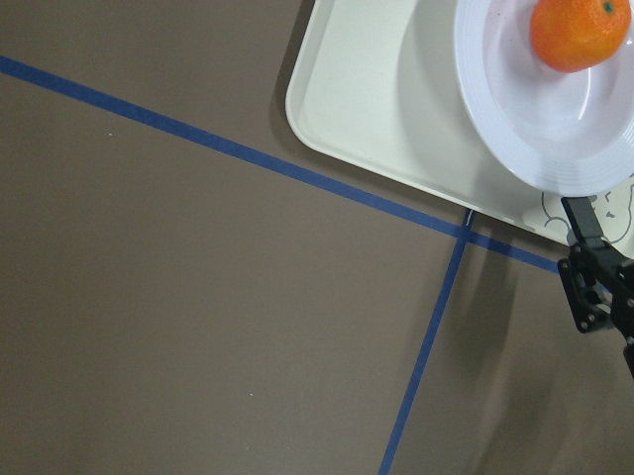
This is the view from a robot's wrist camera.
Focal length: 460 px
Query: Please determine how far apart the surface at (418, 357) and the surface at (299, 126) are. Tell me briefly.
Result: Roughly 21.8 cm.
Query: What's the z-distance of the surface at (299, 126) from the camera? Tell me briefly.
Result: Around 33.8 cm.
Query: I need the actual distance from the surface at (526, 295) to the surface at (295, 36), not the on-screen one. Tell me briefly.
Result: roughly 30.3 cm
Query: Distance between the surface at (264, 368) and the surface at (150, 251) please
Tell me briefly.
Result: Best guess: 12.4 cm.
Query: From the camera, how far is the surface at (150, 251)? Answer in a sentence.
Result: I'd estimate 32.4 cm.
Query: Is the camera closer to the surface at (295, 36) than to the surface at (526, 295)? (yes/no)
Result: yes
